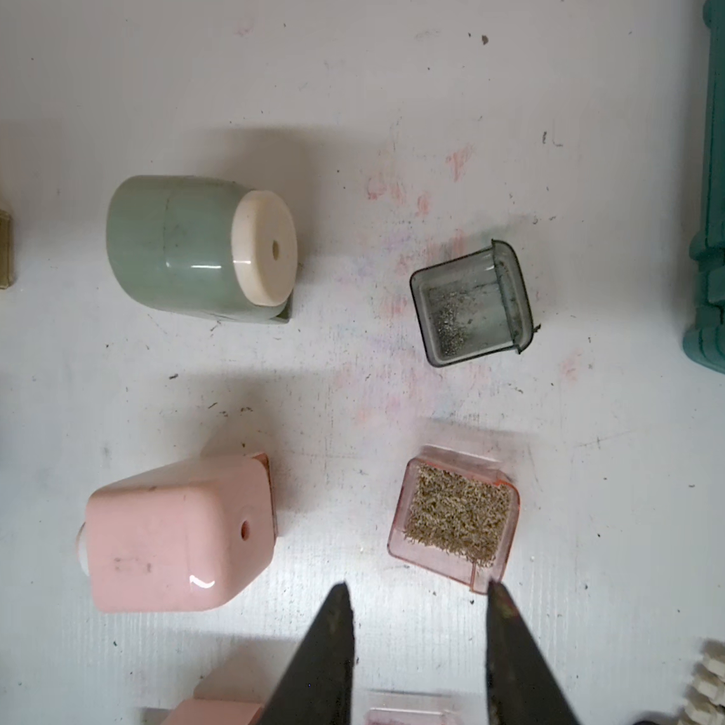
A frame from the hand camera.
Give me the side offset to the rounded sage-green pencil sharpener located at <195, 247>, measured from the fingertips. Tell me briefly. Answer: Should be 9.2 centimeters left.
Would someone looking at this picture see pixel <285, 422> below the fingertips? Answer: No.
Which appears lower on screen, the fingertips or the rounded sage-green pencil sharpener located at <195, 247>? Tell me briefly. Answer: In the picture, the fingertips appear lower than the rounded sage-green pencil sharpener located at <195, 247>.
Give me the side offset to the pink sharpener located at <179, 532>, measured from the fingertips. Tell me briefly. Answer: Should be 10.1 centimeters left.
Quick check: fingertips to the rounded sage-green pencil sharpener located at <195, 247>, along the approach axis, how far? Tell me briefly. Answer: 11.9 centimeters or so.
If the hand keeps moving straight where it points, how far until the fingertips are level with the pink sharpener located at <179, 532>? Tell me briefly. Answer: Roughly 7.2 centimeters.
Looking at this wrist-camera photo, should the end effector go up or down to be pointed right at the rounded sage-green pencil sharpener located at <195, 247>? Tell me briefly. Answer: Up in the wrist-cam view.
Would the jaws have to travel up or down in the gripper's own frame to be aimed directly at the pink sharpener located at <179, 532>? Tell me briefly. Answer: You'd move down.
